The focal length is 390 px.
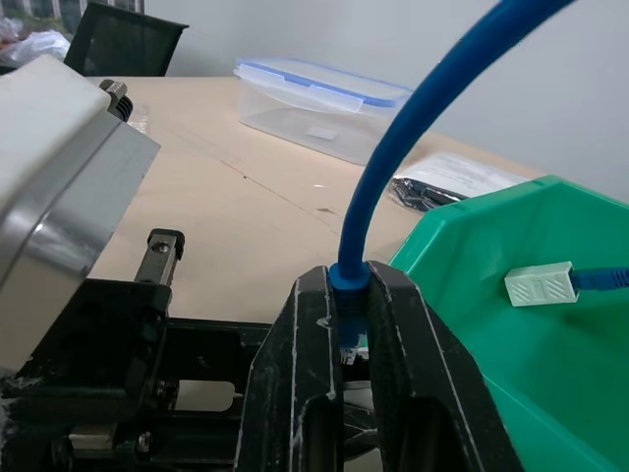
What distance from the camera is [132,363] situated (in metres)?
0.088

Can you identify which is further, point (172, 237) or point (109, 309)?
point (172, 237)

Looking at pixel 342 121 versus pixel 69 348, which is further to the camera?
pixel 342 121

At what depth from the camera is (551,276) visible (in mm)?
217

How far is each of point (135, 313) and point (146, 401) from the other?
22 mm

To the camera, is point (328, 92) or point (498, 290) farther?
point (328, 92)

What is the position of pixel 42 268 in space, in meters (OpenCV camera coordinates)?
(-0.042, 0.005, 0.061)

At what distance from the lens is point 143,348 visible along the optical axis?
9.6cm

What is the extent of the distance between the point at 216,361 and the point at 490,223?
0.143 meters

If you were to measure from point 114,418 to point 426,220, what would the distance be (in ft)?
0.398

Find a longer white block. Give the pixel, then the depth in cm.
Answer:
[540,285], 22.2 cm

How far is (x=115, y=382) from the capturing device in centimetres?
8.4

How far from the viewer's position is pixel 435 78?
0.062m

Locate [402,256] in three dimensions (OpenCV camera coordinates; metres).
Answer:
(0.035, 0.008, 0.147)

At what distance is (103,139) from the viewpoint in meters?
0.078

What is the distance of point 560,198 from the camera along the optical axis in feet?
0.734

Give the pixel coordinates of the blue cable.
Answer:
(413, 138)

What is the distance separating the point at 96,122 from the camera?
0.077m

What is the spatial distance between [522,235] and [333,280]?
18.4 cm
